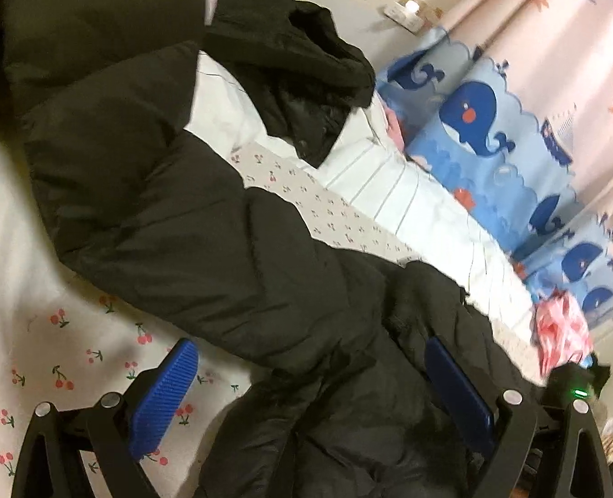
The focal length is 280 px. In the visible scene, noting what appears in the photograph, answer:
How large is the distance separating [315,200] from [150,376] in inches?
16.04

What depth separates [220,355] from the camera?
0.667ft

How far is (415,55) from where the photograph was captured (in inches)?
27.81

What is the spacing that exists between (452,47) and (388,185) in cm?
58.1

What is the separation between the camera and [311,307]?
0.191 meters

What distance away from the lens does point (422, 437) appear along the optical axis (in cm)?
17.7

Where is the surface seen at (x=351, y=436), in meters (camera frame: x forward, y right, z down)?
(0.164, 0.031, 0.132)

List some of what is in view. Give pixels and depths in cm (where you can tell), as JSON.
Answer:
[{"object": "black puffer jacket", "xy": [201, 213]}, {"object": "cherry-print sheet", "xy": [61, 367]}, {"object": "cherry-print bed", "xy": [15, 286]}, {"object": "blue whale-print band", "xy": [483, 118]}, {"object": "white striped duvet", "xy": [401, 186], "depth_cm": 66.0}]

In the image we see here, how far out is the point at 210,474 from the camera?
0.123m

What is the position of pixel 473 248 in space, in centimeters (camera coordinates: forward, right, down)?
(69.8, 47.8, -0.6)

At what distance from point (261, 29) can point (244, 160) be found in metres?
0.231

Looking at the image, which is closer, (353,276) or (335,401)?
(335,401)

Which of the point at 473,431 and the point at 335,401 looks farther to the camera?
the point at 335,401

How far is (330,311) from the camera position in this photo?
8.03 inches

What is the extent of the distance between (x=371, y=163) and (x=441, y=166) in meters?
0.362

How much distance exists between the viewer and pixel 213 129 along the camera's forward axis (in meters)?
0.303

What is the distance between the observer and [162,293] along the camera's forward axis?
0.131 meters

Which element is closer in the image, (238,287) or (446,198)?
(238,287)
